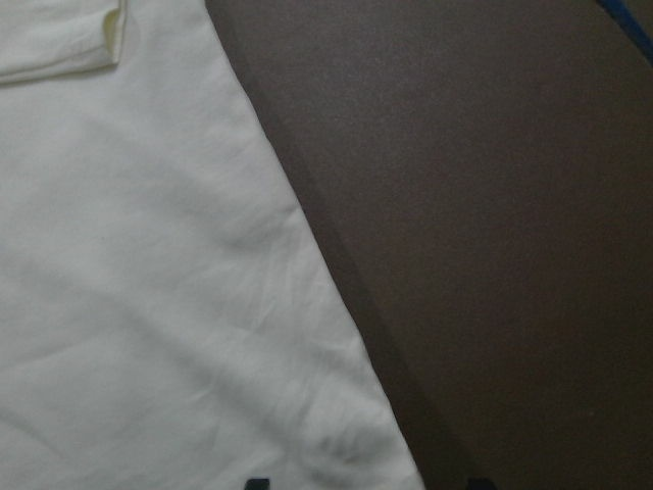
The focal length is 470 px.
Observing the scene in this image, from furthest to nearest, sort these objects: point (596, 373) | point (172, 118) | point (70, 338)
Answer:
point (172, 118)
point (70, 338)
point (596, 373)

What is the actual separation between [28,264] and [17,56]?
108 millimetres

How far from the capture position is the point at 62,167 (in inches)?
8.35

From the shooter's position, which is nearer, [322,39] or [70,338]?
[70,338]

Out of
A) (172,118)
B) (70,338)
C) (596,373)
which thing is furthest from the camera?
(172,118)

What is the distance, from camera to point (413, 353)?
6.77 inches

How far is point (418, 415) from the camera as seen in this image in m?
0.17

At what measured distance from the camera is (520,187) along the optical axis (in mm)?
183

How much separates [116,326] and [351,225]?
0.335 feet

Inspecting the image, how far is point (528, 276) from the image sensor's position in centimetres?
17.4

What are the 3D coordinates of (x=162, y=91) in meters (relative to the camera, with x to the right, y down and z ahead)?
(-0.075, -0.069, 0.215)

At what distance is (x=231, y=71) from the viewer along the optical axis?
213 millimetres

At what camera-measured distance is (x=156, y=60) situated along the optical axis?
22.0 cm

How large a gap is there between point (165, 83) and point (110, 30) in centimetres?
4.5

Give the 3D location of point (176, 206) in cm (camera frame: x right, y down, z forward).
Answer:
(-6.4, -1.5, 19.9)

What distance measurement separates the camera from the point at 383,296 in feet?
0.59

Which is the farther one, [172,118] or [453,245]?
[172,118]

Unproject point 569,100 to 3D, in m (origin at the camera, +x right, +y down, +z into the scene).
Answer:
(0.098, -0.058, 0.190)

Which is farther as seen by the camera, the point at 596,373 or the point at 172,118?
the point at 172,118

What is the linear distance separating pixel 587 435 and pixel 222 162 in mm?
170

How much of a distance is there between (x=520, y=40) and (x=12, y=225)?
235 mm

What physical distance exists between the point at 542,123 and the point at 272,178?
11.1 cm

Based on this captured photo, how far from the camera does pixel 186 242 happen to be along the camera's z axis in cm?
19.4
